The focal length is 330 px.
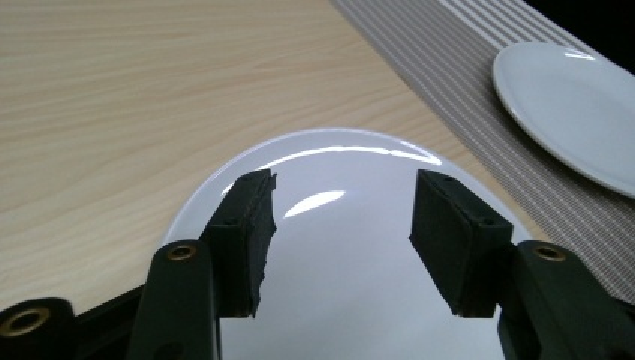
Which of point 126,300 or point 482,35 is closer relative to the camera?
point 126,300

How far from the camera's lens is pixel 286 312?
0.520 ft

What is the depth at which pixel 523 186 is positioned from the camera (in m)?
0.244

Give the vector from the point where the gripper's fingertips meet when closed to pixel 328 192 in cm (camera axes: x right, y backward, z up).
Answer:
(-0.3, -8.7, 0.0)

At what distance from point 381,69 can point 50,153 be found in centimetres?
25.6

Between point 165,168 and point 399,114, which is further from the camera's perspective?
point 399,114

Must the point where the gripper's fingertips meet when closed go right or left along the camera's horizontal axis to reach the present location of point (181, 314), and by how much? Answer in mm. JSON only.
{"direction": "left", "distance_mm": 31}

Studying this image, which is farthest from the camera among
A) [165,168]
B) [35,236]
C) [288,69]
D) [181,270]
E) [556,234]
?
[288,69]

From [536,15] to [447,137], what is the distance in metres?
0.329

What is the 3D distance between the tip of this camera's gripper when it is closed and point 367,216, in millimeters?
89

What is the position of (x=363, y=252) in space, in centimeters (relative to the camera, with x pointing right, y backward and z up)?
(2.6, -18.6, -4.1)

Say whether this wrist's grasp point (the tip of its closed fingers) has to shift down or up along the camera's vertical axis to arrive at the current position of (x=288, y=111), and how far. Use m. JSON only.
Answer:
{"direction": "up", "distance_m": 0.059}

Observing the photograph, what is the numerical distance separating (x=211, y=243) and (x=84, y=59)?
246 millimetres

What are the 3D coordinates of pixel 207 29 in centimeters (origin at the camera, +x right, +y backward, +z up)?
(-9.8, -28.7, 13.4)

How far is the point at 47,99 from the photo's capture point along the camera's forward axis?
21.1cm

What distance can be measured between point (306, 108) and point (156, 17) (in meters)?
0.163

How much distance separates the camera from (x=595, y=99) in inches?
13.29

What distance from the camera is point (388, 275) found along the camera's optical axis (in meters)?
0.181

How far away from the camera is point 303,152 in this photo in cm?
20.1

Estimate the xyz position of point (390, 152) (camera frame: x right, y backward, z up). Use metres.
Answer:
(0.047, -0.212, 0.018)

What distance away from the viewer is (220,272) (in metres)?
0.074

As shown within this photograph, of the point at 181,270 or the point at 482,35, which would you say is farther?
the point at 482,35

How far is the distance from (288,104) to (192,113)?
0.229ft

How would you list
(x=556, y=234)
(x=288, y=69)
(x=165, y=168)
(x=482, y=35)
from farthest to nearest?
(x=482, y=35)
(x=288, y=69)
(x=556, y=234)
(x=165, y=168)

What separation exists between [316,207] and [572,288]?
0.148 meters

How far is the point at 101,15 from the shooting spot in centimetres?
27.1

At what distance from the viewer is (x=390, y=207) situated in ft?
0.669
